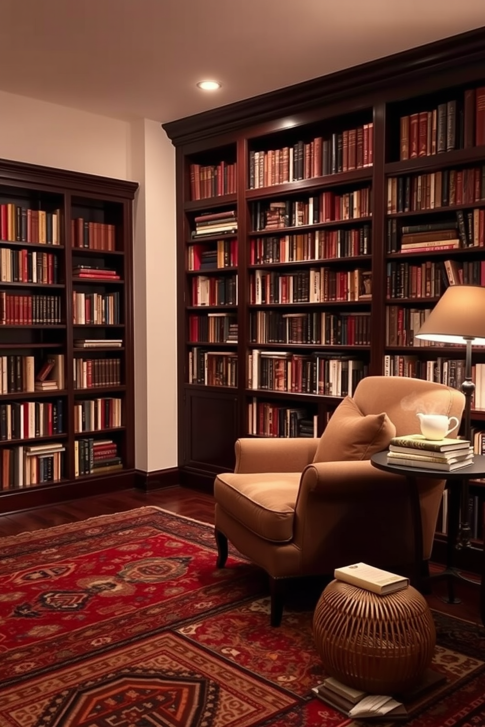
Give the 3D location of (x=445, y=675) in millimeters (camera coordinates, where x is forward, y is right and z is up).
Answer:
(2307, 683, -1054)

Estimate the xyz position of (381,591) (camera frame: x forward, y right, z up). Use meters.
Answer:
(2.19, 0.45, -0.73)

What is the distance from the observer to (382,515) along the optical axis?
2.87 meters

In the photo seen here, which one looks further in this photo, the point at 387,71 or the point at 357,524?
the point at 387,71

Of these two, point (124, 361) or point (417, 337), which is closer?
point (417, 337)

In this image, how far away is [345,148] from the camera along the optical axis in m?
4.05

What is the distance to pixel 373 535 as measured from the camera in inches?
112

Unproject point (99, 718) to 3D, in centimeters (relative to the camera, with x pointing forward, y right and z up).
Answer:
(208, -43, -108)

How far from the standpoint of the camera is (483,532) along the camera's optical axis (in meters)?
3.12

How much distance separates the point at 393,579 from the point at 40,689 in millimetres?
1220

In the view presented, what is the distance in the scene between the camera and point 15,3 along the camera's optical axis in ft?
10.2

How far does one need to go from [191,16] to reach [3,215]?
1.86 m

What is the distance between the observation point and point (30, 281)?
179 inches

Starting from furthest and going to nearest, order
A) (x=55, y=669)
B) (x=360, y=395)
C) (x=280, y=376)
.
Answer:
(x=280, y=376)
(x=360, y=395)
(x=55, y=669)

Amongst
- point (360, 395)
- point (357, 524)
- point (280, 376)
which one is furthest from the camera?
point (280, 376)

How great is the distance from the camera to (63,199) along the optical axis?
4660 millimetres

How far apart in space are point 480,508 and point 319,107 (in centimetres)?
251

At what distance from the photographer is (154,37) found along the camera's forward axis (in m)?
3.49

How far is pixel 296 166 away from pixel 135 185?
1.28 metres

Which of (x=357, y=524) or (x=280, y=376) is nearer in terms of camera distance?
(x=357, y=524)

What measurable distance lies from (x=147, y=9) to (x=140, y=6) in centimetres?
4

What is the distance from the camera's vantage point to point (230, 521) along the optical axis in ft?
10.3

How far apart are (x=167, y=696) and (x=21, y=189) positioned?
341cm
